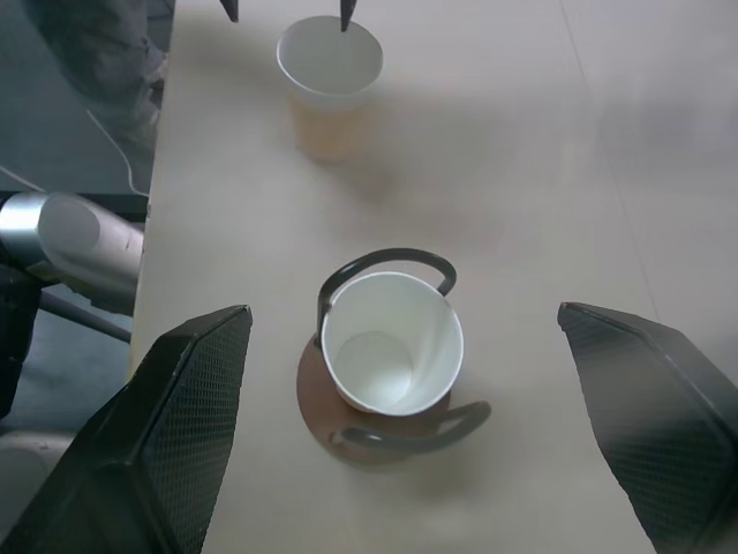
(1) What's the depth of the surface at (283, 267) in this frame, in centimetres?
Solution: Around 34.4 cm
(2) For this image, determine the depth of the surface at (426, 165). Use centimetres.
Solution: Around 38.9 cm
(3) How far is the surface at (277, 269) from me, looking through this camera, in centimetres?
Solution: Around 34.3 cm
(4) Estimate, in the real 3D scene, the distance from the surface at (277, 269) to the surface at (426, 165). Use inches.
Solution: Around 6.1 in
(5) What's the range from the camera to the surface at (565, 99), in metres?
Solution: Around 0.438 m
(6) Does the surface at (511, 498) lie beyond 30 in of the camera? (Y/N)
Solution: N
